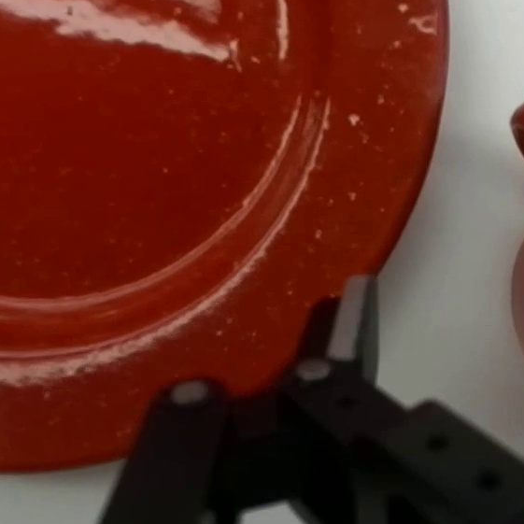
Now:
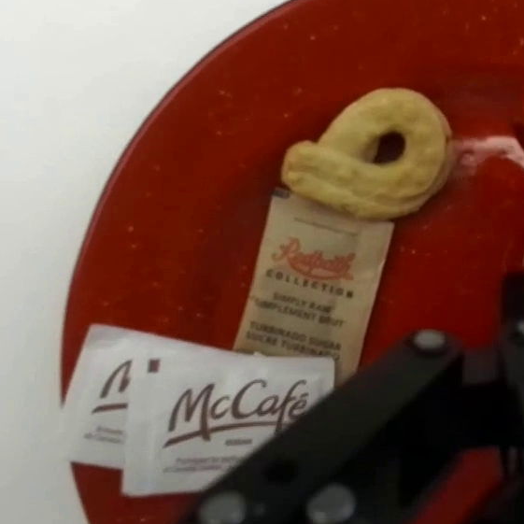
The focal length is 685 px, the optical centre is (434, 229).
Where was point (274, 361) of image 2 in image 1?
out of view
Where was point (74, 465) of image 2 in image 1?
out of view
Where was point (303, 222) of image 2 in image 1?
out of view
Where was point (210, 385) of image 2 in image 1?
out of view
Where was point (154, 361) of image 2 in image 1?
out of view
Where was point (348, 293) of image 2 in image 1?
out of view
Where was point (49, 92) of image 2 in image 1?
out of view
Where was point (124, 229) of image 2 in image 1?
out of view
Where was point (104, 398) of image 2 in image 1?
out of view
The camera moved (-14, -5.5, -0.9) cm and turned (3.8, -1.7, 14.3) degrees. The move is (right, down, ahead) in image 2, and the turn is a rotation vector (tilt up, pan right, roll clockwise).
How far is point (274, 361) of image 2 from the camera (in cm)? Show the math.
Match in image 1: out of view, so can't triangulate
Depth ≈ 22.4 cm
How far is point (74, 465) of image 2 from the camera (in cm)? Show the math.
Match in image 1: out of view, so can't triangulate
Depth ≈ 21.2 cm
